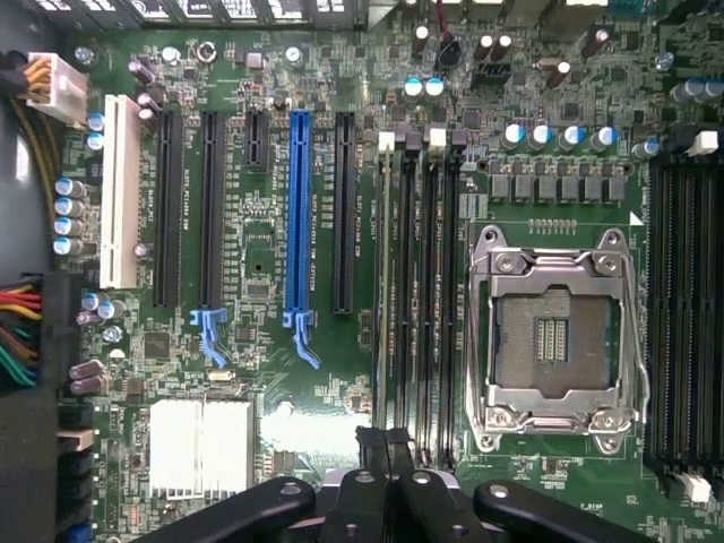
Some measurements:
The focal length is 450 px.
Can you estimate how far the CPU socket at (553, 341) is from point (322, 160) (meters)? Tell me briefly.
Answer:
Estimated: 0.134 m.
How far is point (57, 423) away from point (585, 246) (meters)? Tell me briefly.
Answer:
The distance is about 0.244 m.
In this picture, how far from the camera is point (657, 43) (meters)? Tell me briefly.
Answer:
0.204 m.
Find the distance between the CPU socket at (553, 341) and the camera. Measure in meters. Tell me briefly.
Answer:
Roughly 0.200 m from the viewpoint.
Does point (585, 246) lie beyond 0.1 m of the camera? Reply YES or NO.
Answer:
YES
Does point (66, 248) sit beyond the 0.1 m mark from the camera? Reply YES or NO.
Answer:
YES
What's the depth to point (223, 256) (meters)? Tell me briefly.
Answer:
About 0.207 m from the camera.
For this image, determine the depth of point (359, 289). Measure in meters. Tell me briefly.
Answer:
0.205 m from the camera.
